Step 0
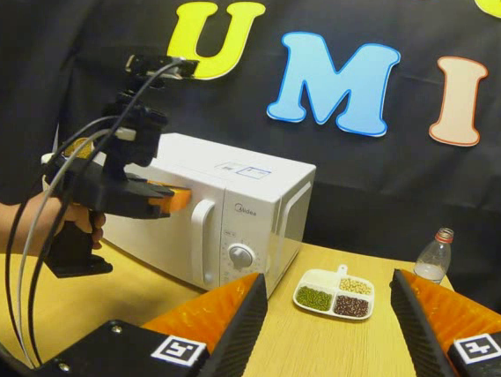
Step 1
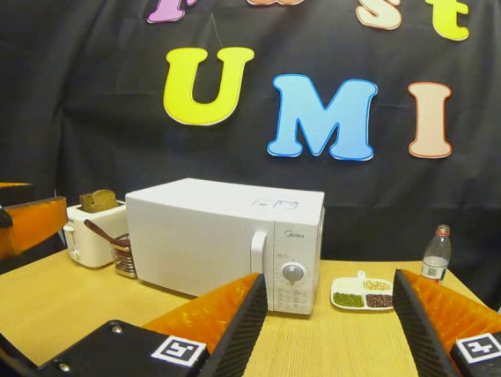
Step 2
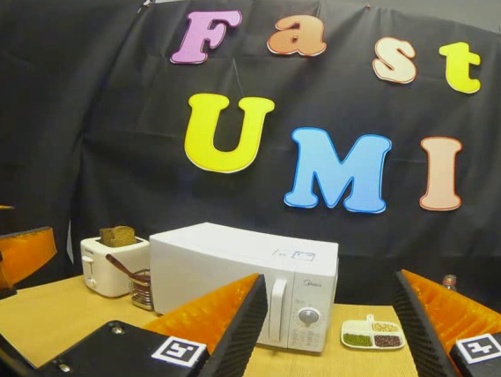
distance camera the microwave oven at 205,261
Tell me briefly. 56.2 cm, roughly.
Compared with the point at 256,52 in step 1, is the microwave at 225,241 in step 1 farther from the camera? no
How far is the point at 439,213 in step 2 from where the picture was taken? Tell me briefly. 78.3 cm.
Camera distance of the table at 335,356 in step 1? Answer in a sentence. I'd estimate 39.7 cm.
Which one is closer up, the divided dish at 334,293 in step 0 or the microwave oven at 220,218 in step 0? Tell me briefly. The microwave oven.
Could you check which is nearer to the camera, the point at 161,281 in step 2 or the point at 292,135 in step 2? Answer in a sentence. The point at 161,281 in step 2 sits closer.
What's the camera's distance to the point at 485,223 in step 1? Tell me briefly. About 72.3 cm from the camera.
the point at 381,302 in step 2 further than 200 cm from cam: no
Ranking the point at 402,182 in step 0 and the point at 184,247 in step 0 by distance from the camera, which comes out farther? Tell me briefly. Looks like the point at 402,182 in step 0.
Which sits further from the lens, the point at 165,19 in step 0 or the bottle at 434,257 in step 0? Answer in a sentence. The more distant is the point at 165,19 in step 0.
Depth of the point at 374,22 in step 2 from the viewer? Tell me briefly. About 86.2 cm.
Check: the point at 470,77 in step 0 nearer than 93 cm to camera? yes
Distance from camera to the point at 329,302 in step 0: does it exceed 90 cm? no
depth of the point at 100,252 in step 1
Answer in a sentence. The point at 100,252 in step 1 sits about 65.8 cm away.
